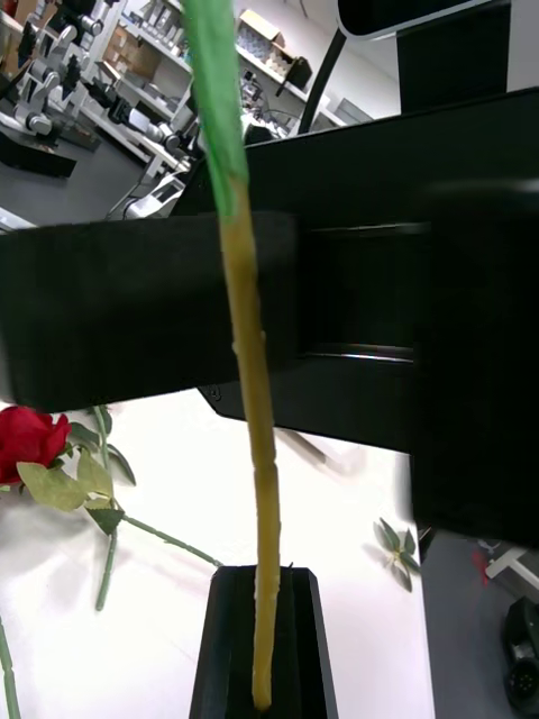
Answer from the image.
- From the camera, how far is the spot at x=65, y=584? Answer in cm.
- About 36 cm.
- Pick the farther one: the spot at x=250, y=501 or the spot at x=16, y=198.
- The spot at x=16, y=198.
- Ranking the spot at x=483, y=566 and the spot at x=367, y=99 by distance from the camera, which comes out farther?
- The spot at x=367, y=99.
